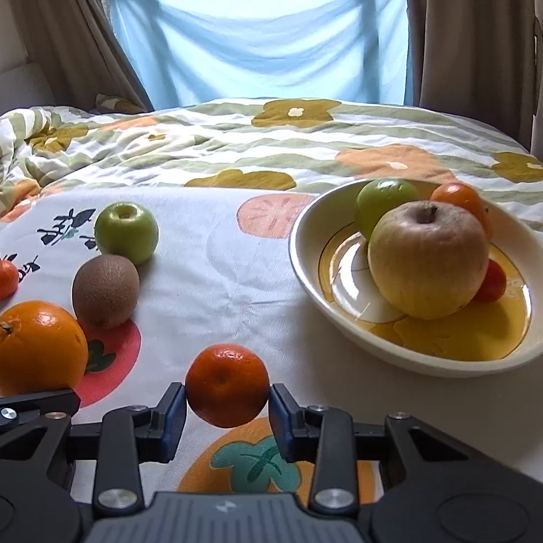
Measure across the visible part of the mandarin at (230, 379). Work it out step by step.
Real span ≈ 3.2 cm
Endpoints: (206, 422), (249, 349)
Apparent span = √((249 − 206)² + (422 − 349)²) = 85 px
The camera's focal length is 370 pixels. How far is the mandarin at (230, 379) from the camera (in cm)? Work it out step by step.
Depth = focal length × real span ÷ apparent span = 370 × 3.2 ÷ 85 = 13.9 cm
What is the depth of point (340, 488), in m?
0.060
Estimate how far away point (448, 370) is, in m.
0.149
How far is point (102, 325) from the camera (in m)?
0.242
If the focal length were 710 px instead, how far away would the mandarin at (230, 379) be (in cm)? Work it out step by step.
Depth = focal length × real span ÷ apparent span = 710 × 3.2 ÷ 85 = 26.7 cm
